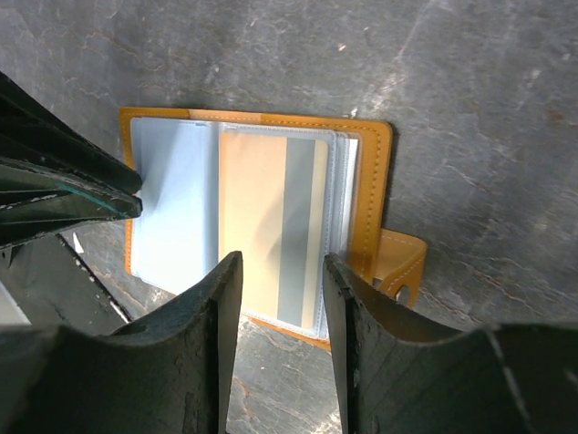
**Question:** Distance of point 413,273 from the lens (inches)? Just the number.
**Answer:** 5.4

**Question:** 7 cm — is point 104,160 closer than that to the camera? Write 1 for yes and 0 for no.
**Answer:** 0

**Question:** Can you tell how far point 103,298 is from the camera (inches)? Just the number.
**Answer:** 10.4

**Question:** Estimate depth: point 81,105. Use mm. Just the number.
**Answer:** 231

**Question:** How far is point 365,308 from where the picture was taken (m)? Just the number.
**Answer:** 0.088

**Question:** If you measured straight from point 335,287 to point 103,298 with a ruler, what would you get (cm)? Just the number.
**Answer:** 22.2

